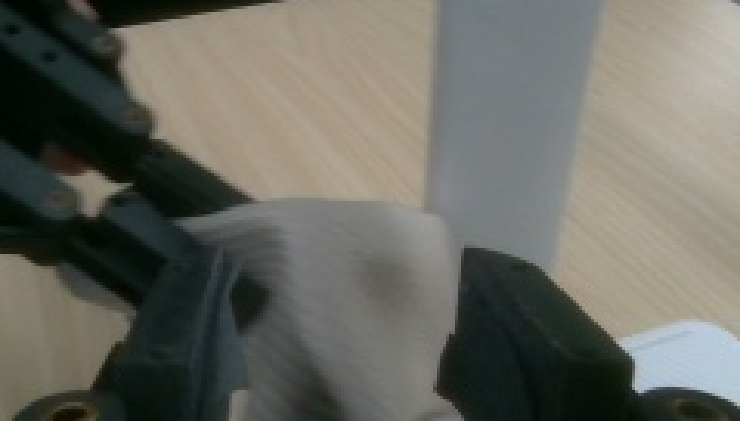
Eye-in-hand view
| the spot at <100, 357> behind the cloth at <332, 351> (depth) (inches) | 5 |
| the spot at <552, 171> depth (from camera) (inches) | 7 |
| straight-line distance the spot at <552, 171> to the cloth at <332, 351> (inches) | 3 |
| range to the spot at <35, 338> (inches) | 10 |
